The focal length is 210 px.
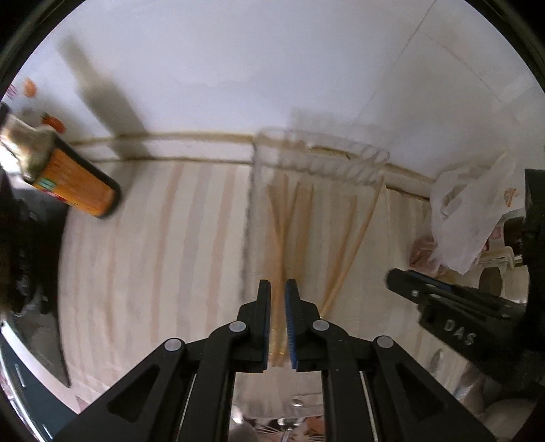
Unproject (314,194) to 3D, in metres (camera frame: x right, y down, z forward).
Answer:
(0.055, -0.049, 0.281)

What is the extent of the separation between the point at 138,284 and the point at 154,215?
3.84 inches

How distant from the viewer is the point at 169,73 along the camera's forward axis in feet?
0.475

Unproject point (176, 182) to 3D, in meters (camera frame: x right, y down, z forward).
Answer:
(-0.137, -0.067, 0.265)

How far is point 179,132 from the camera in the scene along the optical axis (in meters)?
0.226

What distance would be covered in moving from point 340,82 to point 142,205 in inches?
11.27

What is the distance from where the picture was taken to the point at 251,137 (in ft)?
0.769

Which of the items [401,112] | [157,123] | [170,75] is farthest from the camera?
[157,123]

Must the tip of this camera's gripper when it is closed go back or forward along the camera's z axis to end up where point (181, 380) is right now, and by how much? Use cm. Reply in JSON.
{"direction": "back", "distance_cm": 7.9}

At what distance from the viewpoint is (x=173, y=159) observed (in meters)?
0.270

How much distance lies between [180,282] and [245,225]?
0.367 ft

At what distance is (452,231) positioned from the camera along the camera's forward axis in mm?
209

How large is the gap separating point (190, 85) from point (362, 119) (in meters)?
0.186

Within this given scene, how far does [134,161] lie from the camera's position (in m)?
0.264

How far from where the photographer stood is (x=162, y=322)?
0.228 metres

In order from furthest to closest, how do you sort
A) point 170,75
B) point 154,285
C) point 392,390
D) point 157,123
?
point 154,285 → point 157,123 → point 170,75 → point 392,390

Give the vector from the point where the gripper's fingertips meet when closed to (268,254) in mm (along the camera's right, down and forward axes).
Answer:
(-8, -4, 129)

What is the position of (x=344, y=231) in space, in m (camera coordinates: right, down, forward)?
(0.095, 0.001, 0.277)

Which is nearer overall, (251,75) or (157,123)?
(251,75)

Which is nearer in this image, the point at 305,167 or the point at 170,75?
the point at 170,75

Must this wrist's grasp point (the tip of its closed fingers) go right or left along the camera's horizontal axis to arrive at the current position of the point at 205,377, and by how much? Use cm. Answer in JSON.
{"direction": "left", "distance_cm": 2.0}

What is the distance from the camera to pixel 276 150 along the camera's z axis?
25.6 cm

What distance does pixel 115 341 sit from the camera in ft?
0.686

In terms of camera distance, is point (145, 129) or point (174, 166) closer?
point (145, 129)

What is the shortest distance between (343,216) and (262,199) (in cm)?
11.4

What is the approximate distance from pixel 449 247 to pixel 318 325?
264mm

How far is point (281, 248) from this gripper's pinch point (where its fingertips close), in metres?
0.132
